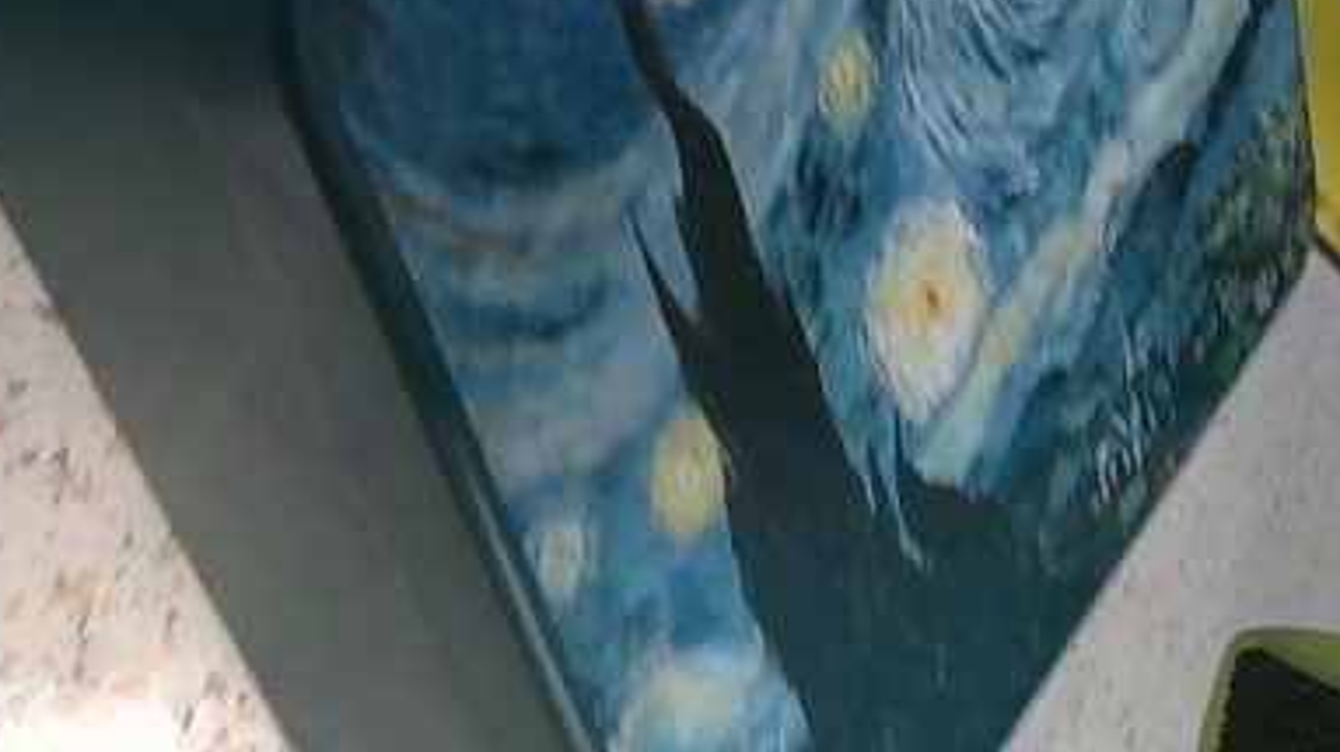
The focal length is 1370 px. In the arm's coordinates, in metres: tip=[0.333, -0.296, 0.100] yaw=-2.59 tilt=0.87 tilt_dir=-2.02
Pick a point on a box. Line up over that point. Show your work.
Box: at (858, 232)
Going straight down, the gripper lands at: (3, 468)
Gap right in the image: about 0.054 m
Gap up in the image: about 0.028 m
Image right, in the arm's axes = (cos(yaw), sin(yaw)) = (cos(-2.59), sin(-2.59)) = (-0.852, -0.524)
Image up, in the arm's axes = (-sin(yaw), cos(yaw)) = (0.524, -0.852)
Move = gap right * image right + gap up * image up = 0.054 * (-0.852, -0.524) + 0.028 * (0.524, -0.852) = (-0.031, -0.052) m
Goal = tip + move = (0.333, -0.296) + (-0.031, -0.052) = (0.302, -0.348) m
Distance to move = sqrt((-0.031)^2 + (-0.052)^2) = 0.061 m
Lined up before the move (within 0.02 m)? 0.061 >= 0.02, so no
